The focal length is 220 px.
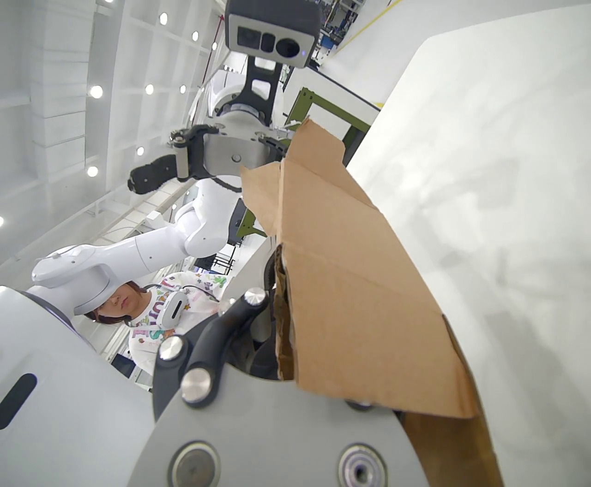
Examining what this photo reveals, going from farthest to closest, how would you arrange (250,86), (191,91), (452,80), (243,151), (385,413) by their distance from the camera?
(191,91), (452,80), (250,86), (243,151), (385,413)

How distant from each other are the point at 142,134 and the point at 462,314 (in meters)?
5.884

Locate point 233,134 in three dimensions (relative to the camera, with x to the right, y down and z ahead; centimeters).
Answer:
(-4.9, -8.2, 18.6)

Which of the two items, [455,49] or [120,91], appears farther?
[120,91]

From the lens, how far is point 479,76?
0.801ft

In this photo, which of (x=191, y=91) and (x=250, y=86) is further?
(x=191, y=91)

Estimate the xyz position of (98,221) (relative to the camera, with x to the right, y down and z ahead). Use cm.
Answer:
(-402.2, -16.2, 435.6)

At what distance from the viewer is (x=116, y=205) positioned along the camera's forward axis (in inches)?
182.58

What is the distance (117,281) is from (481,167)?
64.9 centimetres

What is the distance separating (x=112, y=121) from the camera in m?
3.771

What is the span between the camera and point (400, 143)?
35.8 cm

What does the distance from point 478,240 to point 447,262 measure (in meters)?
0.036

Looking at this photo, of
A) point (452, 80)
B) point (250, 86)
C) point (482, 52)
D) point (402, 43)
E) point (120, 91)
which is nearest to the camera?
point (250, 86)

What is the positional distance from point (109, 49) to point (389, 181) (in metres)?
4.995

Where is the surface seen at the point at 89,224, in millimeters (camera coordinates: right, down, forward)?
(-4117, -101, 4238)

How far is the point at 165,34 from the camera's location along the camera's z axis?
3798 mm

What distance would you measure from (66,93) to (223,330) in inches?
195.03

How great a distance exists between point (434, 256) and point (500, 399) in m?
0.135

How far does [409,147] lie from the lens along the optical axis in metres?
0.333

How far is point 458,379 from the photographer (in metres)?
0.073

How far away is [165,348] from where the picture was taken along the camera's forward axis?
0.223 ft

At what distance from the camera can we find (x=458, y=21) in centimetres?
98.2

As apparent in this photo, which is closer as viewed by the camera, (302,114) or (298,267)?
(298,267)
